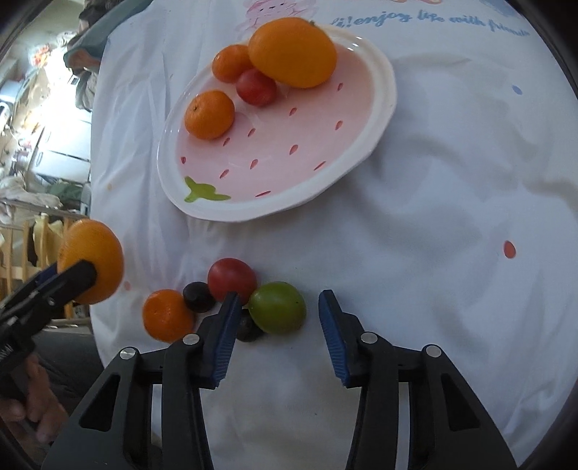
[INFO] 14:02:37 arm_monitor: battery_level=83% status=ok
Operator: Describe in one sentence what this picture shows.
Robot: Black gripper fingers reach toward a cluster of small round fruit-like items on a white cloth, with a pink-and-white plate holding more of them nearby.
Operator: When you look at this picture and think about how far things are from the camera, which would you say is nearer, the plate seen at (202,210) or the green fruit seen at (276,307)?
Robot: The green fruit.
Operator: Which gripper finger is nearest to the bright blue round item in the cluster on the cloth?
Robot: There is no bright blue item in that cluster; the one between the gripper's fingers is green.
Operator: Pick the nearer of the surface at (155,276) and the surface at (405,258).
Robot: The surface at (405,258).
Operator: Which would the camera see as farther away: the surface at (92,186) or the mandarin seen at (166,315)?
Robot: The surface at (92,186).
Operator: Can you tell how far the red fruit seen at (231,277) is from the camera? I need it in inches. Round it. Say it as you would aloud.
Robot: Five inches.
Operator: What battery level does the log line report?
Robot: The log line reports a battery level of 83%.
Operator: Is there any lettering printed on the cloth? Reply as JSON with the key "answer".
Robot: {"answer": "yes"}
